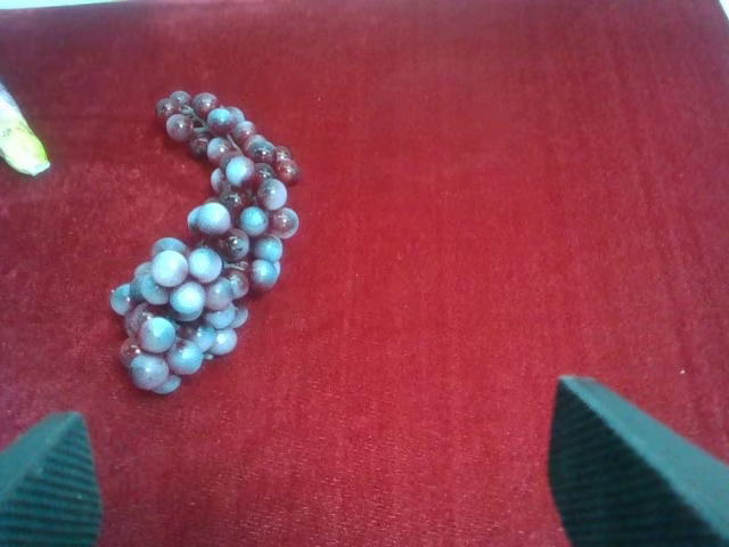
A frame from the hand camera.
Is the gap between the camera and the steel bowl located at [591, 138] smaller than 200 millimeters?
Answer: Not in the image
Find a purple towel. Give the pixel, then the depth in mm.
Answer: Purple towel not found
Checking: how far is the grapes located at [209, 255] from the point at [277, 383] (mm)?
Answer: 87
